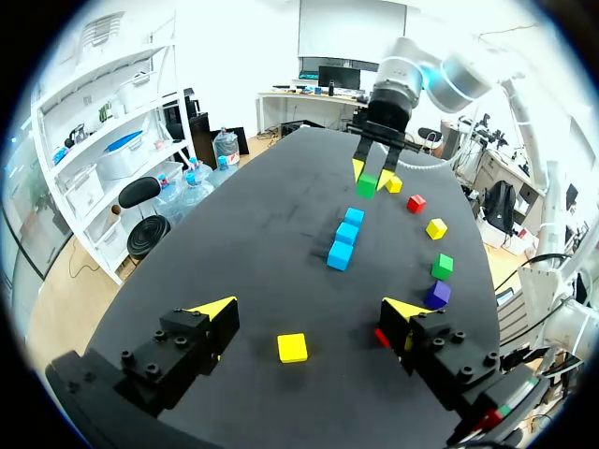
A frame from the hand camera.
Q: What's the camera's distance to point (347,109)? A rough figure will do.
A: 2.7 meters
Q: Based on this photo, what's the distance between point (347,109) and point (421,130)? A rough figure will do.
A: 1.4 meters
Q: what is distance of point (414,271) to the camera
A rough figure will do.
A: 0.3 meters
Q: For this image, is point (255,134) less than 2 meters away from the camera? Write 1 for yes and 0 for no.
A: 0
Q: point (421,130) vs point (309,307), which is further away
A: point (421,130)
Q: What distance is point (360,71) from the camera at? A rough figure will do.
A: 2.1 meters
Q: Checking: how far is point (415,115) from my camera right now? A rough figure will do.
A: 1.7 meters
